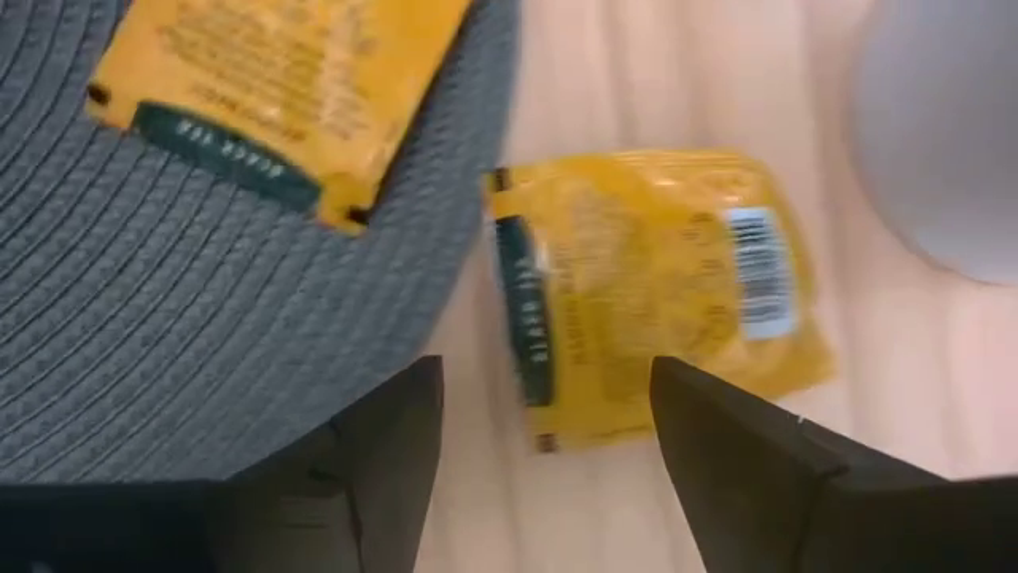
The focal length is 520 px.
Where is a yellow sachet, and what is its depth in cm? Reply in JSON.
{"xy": [656, 261], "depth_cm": 11.5}
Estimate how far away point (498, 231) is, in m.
0.119
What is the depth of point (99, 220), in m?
0.111
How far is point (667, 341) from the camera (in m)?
0.114
